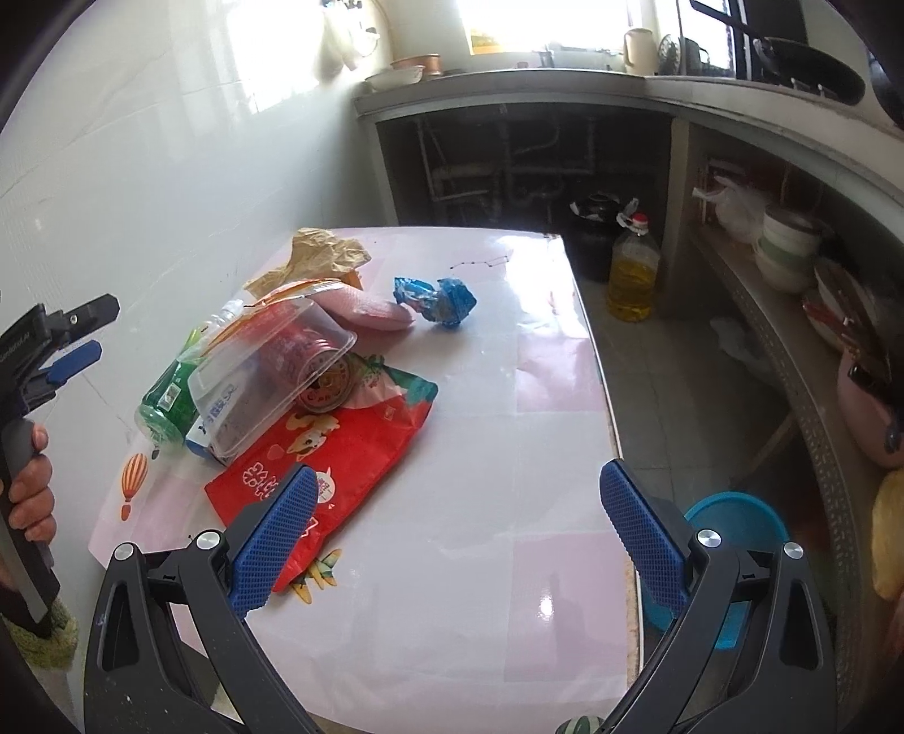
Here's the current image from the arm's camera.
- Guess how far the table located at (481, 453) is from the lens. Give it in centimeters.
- 25.3 cm.
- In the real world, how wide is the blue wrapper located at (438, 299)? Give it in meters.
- It's about 0.044 m across.
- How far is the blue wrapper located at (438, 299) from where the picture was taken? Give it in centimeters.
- 34.4 cm from the camera.
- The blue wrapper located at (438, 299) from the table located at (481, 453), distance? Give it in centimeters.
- Roughly 16.6 cm in a straight line.
